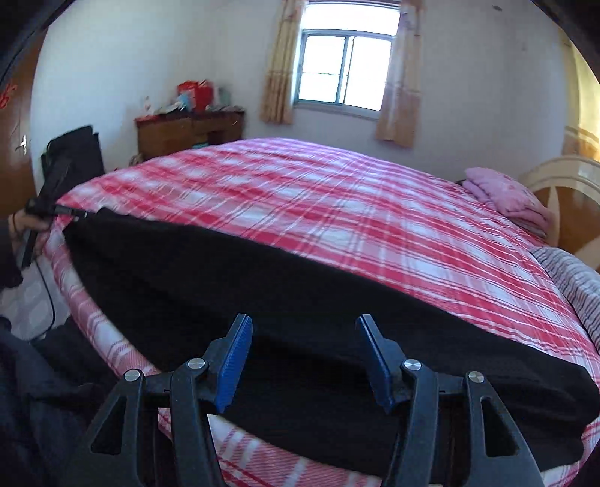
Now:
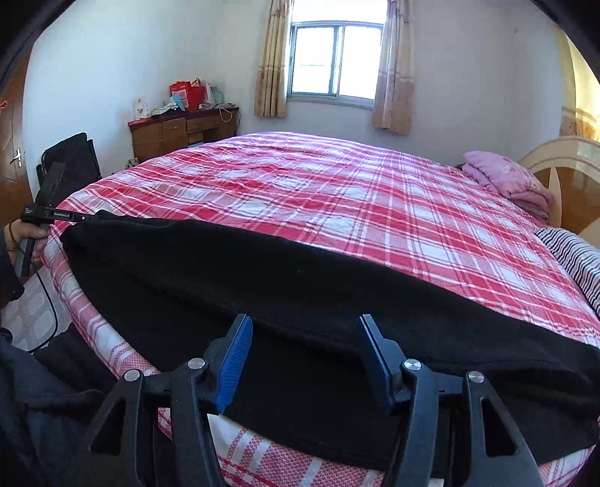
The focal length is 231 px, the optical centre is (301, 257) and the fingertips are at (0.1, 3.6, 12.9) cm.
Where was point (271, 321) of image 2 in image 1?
[267, 329]
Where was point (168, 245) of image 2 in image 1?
[171, 248]
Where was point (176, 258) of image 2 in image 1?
[178, 262]
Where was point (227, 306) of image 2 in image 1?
[224, 312]
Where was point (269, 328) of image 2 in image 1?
[266, 336]
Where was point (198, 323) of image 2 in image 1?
[196, 326]
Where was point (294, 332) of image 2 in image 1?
[291, 341]
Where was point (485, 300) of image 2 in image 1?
[473, 317]
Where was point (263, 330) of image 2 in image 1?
[260, 339]
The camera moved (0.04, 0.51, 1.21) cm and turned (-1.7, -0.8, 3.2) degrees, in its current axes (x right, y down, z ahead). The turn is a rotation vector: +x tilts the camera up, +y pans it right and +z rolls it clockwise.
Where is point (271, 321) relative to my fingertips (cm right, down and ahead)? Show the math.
Match in image 1: (267, 329)
Lens distortion: small
Without the rotation = (267, 329) rotated by (1.7, 0.8, -3.2) degrees = (274, 323)
Parallax in x = 274 - 271 = 3 px, too small to triangulate
Depth ≈ 18.7 cm
Right of the camera ≈ -2.6 cm
Down from the camera ≈ 5.4 cm
Offset = (right, down, depth) - fingertips = (-2.6, 5.4, 18.7) - (0.1, 3.6, 12.9) = (-2.7, 1.8, 5.8) cm
Between the fingers? no
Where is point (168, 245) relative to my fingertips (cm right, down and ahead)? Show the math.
Match in image 1: (171, 248)
Lens distortion: too large to triangulate
Depth ≈ 25.3 cm
Right of the camera ≈ -16.6 cm
Down from the camera ≈ -1.5 cm
Offset = (right, down, depth) - fingertips = (-16.6, -1.5, 25.3) - (0.1, 3.6, 12.9) = (-16.7, -5.1, 12.4) cm
Between the fingers? no
